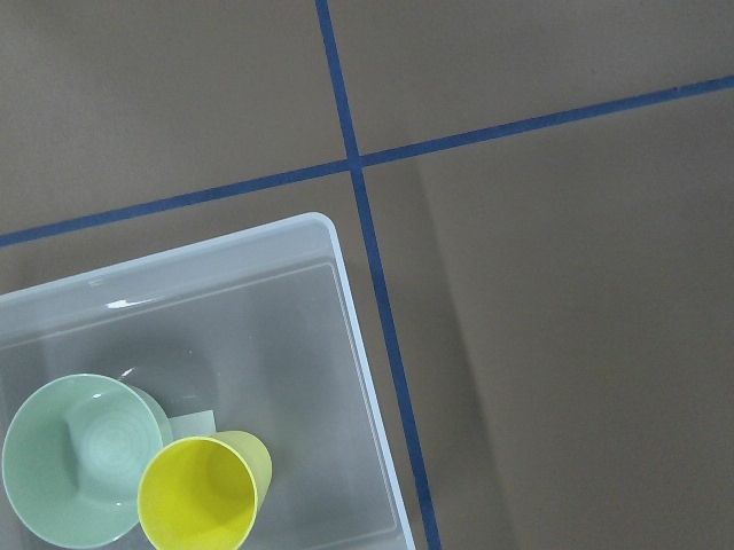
sensor-to-yellow cup at (202, 504) distance ... 39.0 centimeters
camera-to-surface at (329, 139) distance ... 43.8 centimeters
line length the green cup at (75, 470) to the yellow cup at (202, 504) ... 11.6 centimeters
distance from camera to the box at (340, 258) ... 32.9 centimeters
est. distance the surface at (395, 238) to the box at (340, 258) ... 10.6 centimeters
